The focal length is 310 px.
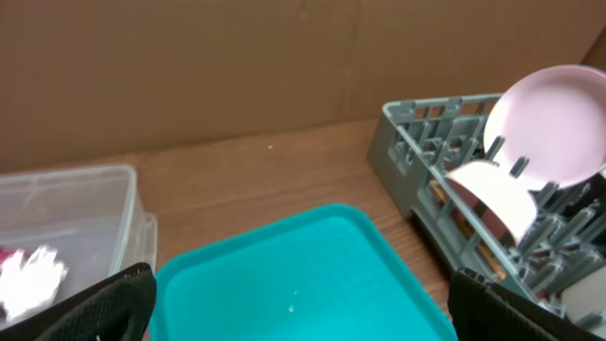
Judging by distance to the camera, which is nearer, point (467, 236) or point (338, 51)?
point (467, 236)

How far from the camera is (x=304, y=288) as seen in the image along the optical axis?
1.254 ft

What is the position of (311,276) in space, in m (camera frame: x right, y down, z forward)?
(0.009, 0.134, 0.395)

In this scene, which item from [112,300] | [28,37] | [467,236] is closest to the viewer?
[112,300]

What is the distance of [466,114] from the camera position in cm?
59.7

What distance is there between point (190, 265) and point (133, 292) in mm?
339

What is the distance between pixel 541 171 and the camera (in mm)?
456

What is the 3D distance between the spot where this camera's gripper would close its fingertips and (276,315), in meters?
0.295

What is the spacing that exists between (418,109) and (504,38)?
28.3 cm

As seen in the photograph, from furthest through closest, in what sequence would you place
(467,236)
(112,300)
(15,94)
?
(15,94), (467,236), (112,300)

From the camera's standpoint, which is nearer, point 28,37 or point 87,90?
point 28,37

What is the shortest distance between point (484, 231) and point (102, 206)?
47.7cm

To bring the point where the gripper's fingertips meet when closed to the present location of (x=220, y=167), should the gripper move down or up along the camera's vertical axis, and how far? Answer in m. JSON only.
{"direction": "up", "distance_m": 0.041}

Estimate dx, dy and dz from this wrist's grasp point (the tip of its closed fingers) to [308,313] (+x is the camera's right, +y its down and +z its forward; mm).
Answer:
(6, 132, 264)

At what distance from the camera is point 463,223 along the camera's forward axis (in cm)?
37.0

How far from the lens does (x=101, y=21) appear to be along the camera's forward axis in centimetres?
41.1

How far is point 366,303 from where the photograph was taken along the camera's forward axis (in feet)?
1.221

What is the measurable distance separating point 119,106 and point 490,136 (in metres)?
0.623

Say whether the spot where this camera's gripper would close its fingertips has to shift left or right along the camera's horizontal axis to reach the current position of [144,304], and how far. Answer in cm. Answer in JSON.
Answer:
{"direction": "left", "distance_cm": 4.6}

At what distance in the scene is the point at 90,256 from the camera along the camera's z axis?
1.300 feet

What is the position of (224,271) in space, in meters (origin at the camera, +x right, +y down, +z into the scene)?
(-0.101, 0.128, 0.393)

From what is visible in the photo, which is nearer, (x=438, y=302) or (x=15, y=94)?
(x=438, y=302)

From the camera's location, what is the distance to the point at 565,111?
0.451m

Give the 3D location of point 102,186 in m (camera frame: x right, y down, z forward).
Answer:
(-0.255, 0.018, 0.386)

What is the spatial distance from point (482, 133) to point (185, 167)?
0.560 metres

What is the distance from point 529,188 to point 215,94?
52.3cm

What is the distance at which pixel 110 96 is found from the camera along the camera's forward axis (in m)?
0.478
